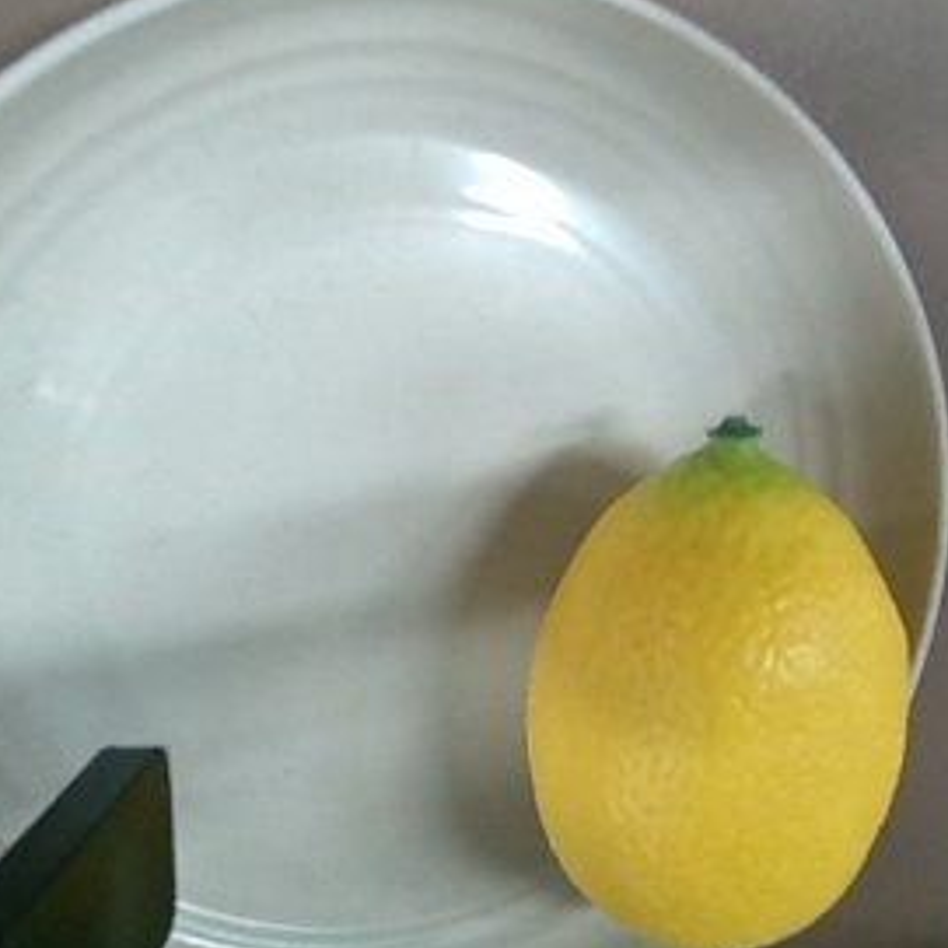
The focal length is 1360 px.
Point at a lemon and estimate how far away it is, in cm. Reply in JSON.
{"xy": [718, 690], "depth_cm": 20.3}
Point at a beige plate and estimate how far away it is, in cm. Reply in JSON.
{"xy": [190, 474], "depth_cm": 22.5}
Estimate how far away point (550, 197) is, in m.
0.240
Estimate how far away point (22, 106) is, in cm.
19.5
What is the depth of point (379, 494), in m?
0.237
